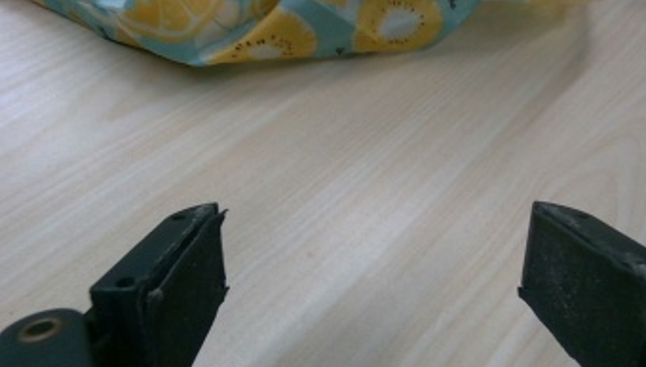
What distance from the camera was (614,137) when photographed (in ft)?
0.63

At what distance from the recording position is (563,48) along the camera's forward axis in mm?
233

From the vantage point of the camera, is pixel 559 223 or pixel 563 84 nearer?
pixel 559 223

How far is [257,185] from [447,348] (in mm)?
95

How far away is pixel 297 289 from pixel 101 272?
6.9cm

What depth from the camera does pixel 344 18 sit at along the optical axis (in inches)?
7.54

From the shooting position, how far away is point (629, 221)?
6.46 inches

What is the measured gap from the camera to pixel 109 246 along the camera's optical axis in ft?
0.50

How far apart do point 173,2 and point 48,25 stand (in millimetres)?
106

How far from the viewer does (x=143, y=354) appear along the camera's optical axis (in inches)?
2.59

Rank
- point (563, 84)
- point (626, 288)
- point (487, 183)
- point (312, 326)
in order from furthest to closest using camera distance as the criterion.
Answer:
point (563, 84) > point (487, 183) > point (312, 326) > point (626, 288)

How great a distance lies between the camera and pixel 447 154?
7.22 inches

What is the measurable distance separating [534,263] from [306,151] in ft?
0.37

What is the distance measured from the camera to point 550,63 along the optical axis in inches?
8.86

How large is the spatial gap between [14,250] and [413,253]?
0.14 metres

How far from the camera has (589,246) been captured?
0.07 metres

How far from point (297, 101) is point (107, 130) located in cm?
8.6

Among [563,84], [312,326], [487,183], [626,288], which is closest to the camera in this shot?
[626,288]

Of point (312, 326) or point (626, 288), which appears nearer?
point (626, 288)

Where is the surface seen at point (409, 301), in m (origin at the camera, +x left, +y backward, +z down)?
(-0.030, -0.142, 0.041)

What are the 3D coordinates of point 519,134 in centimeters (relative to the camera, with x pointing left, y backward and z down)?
(-9.4, -19.2, -2.3)

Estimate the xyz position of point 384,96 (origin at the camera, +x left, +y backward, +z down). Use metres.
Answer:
(-0.031, -0.206, -0.043)

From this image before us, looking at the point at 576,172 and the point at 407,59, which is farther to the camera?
the point at 407,59
